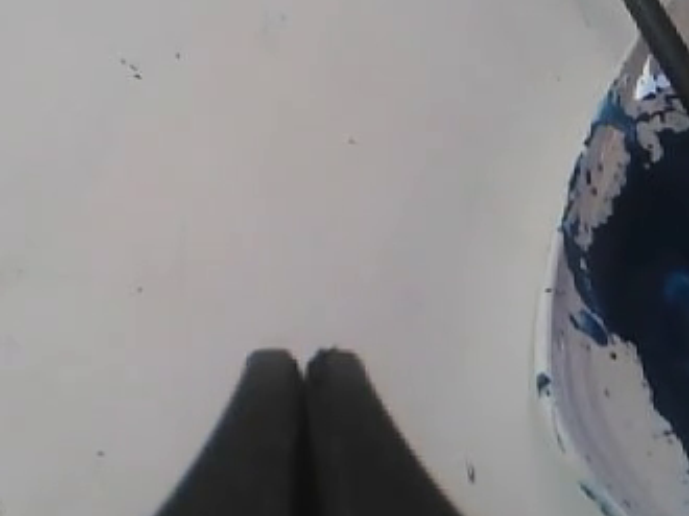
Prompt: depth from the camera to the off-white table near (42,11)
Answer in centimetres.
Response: 29.7 centimetres, roughly.

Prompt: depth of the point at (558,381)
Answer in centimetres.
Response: 25.8 centimetres, roughly.

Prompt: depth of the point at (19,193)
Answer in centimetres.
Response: 26.4 centimetres, roughly.

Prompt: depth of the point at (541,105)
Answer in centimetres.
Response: 35.2 centimetres, roughly.

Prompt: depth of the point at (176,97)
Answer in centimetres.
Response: 29.8 centimetres, roughly.

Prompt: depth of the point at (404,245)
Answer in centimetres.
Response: 30.0 centimetres, roughly.

